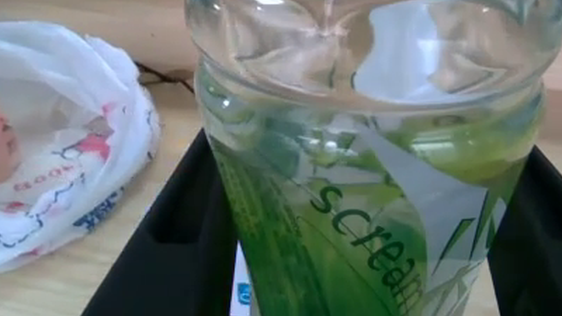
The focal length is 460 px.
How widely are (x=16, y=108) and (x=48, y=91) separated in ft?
0.123

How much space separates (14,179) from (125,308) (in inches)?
18.54

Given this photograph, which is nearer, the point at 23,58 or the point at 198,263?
the point at 198,263

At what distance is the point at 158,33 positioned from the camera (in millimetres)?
692

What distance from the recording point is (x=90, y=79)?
0.526 m

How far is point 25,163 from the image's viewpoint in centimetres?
49.9

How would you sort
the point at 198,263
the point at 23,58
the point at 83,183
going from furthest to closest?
the point at 23,58 → the point at 83,183 → the point at 198,263

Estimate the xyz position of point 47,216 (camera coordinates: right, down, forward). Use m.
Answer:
(-0.175, 0.044, 0.369)

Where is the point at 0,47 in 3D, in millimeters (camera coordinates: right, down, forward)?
(-289, -116, 496)

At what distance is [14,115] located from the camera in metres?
0.536

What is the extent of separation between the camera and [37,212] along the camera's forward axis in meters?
0.369

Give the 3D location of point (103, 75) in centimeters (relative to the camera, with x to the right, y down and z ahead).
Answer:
(-19.2, -9.1, 51.5)

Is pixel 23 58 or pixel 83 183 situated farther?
pixel 23 58

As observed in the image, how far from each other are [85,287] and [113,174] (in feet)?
0.319

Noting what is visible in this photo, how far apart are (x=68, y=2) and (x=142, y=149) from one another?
39.0cm

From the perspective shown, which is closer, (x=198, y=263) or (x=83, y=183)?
(x=198, y=263)

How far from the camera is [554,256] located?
0.074 meters

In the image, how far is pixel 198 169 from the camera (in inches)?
3.91

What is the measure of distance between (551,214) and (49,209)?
36.5cm

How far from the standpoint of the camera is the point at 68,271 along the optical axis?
1.212ft

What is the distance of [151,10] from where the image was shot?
0.675 metres

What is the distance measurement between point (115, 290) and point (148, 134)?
15.88 inches

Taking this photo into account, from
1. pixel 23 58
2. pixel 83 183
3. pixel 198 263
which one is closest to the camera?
pixel 198 263
